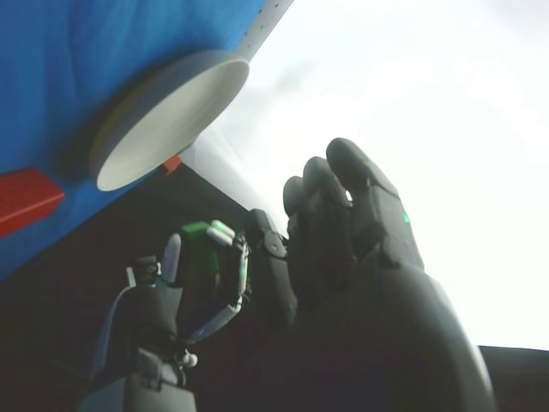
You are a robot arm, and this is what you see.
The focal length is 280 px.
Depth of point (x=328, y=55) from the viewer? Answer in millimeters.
386 millimeters
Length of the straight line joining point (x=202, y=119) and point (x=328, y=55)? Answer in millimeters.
193 millimeters
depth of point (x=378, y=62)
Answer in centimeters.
37.2 centimeters
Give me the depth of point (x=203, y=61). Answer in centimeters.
22.5 centimeters
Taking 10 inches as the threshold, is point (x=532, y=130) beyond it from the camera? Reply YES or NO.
YES
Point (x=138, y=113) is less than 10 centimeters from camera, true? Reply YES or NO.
NO
